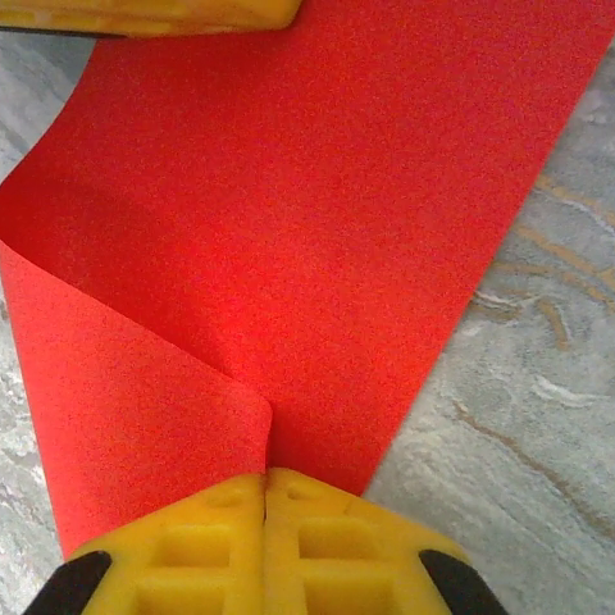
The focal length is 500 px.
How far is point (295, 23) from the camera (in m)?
0.093
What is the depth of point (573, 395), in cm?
7.7
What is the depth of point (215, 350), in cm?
10.0
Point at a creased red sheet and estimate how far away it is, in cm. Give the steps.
Pixel: (253, 224)
Edges: (292, 26), (380, 456)
Size in the image = √((380 − 292)² + (456 − 26)²) = 439 px
True size ≈ 8.1 cm
Depth = focal length × true size ÷ size in the image = 500 × 8.1 ÷ 439 = 9.2 cm
